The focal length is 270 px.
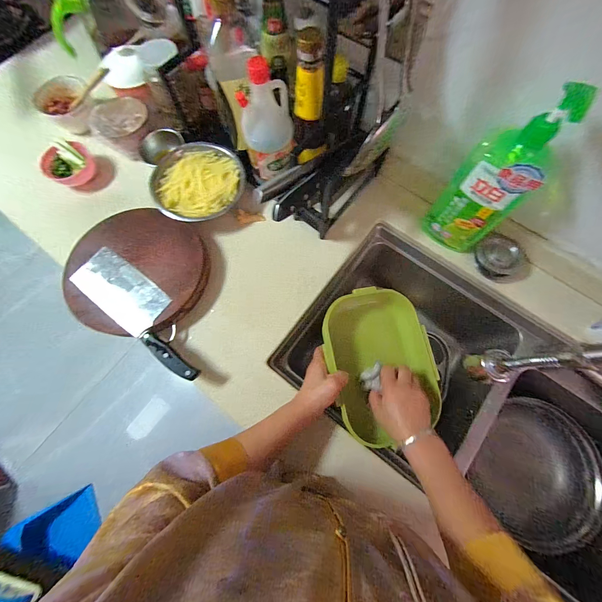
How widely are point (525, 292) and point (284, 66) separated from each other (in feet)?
2.022

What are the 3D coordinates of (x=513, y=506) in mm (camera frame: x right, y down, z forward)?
(478, 462, 610)

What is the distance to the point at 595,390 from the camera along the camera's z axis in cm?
51.7

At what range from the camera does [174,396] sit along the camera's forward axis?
6.019 feet

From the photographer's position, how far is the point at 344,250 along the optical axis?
55.7cm

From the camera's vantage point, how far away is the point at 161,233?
0.531m

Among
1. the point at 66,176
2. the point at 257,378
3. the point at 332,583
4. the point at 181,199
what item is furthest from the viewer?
the point at 66,176

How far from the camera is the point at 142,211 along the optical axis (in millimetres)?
530

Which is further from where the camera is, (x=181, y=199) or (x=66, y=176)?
(x=66, y=176)

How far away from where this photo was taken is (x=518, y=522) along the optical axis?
0.591 m

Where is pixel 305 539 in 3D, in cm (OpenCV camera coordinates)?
(0.4, 20.1, 22.9)

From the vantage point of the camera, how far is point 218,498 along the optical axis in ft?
0.836

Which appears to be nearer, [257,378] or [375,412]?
[375,412]

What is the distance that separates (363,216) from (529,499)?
0.724 metres

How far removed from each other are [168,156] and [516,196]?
25.01 inches

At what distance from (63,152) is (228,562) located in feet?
2.644

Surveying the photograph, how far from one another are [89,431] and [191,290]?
1518 mm

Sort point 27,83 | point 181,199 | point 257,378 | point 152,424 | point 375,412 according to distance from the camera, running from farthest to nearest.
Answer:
point 152,424 > point 27,83 > point 181,199 > point 257,378 > point 375,412

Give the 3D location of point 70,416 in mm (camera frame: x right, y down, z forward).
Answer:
(-1208, 607, 1423)

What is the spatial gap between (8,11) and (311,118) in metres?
1.048

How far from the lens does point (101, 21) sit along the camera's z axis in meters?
0.453

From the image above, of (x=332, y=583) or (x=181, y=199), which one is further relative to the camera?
(x=181, y=199)

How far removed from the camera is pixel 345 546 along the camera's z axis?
0.236 meters
